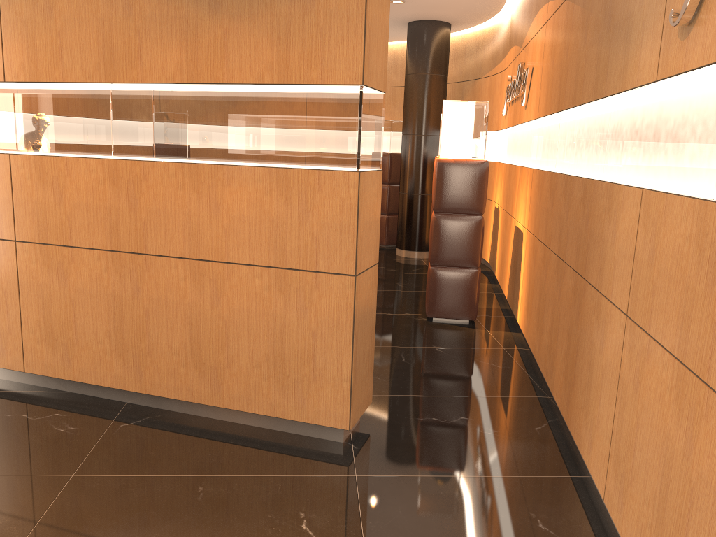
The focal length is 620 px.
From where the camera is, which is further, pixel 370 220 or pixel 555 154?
pixel 555 154

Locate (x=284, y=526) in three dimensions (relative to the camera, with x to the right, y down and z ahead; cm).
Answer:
(-30, 108, 258)

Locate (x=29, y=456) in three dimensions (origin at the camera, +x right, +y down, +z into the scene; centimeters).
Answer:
(-163, 93, 306)

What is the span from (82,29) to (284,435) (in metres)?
2.45

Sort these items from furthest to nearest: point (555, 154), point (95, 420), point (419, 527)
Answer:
point (555, 154), point (95, 420), point (419, 527)

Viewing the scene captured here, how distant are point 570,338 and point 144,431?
94.8 inches

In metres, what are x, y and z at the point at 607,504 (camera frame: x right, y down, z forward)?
(1.06, 1.00, 2.62)

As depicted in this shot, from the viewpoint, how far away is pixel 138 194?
134 inches

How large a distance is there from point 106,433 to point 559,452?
2.43 metres

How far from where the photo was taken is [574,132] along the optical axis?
3.71 meters

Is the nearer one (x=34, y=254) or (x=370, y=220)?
(x=370, y=220)

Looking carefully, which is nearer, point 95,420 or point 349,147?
point 349,147

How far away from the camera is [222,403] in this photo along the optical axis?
347 cm

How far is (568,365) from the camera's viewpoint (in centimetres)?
348

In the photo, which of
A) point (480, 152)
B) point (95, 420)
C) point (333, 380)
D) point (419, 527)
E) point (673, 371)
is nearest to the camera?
point (673, 371)

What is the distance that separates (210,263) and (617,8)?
2.39 m

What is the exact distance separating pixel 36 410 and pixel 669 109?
356 centimetres

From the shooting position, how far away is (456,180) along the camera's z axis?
5.49 m

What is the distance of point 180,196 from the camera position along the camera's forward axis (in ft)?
10.9

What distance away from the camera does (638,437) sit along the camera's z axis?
2.31 metres

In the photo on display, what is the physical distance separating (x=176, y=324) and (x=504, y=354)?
2641mm

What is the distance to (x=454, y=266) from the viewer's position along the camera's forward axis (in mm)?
5662

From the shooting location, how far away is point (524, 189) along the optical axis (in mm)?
5587
